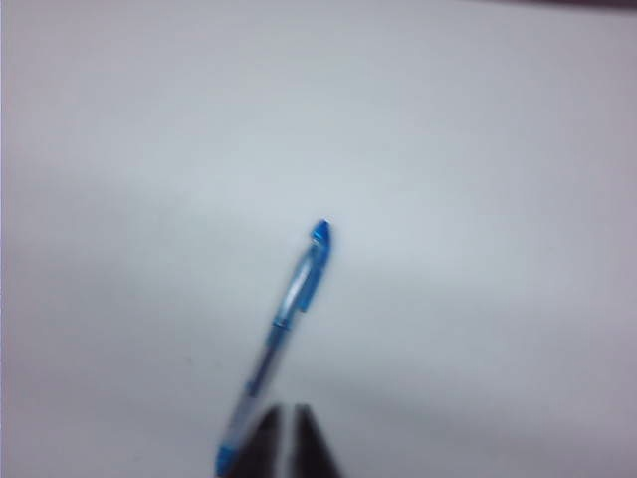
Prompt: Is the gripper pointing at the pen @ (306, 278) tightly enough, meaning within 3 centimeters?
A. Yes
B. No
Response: B

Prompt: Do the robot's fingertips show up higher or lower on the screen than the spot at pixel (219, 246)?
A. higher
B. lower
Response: B

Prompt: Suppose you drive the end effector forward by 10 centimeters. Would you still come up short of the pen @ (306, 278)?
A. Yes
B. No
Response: A

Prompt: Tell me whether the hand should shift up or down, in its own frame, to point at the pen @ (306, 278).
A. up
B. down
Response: B

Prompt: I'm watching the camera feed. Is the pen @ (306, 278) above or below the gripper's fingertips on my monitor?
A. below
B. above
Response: B

